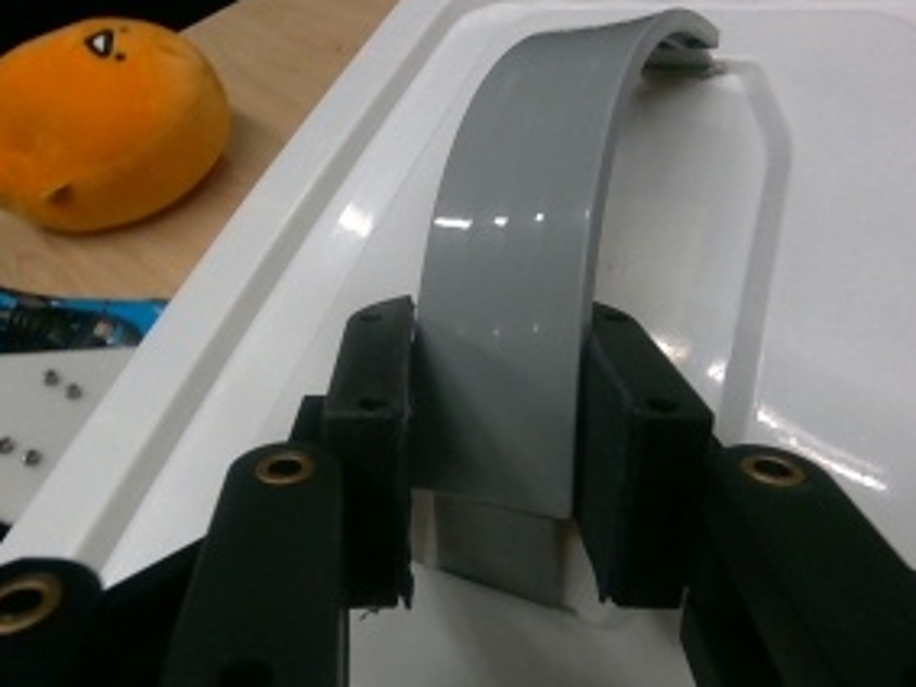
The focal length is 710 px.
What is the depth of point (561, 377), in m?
0.087
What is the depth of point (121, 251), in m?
0.415
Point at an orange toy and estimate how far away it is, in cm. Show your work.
Position in the image: (101, 111)
Endpoints: (60, 29), (125, 223)
Span in pixels = sqrt((125 - 60)^2 + (223 - 29)^2) = 205 px
Physical span: about 10.8 cm
Distance = focal length * physical span / span in pixels = 710 * 10.8 / 205 = 37.4 cm
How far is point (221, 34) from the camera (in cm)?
58.3
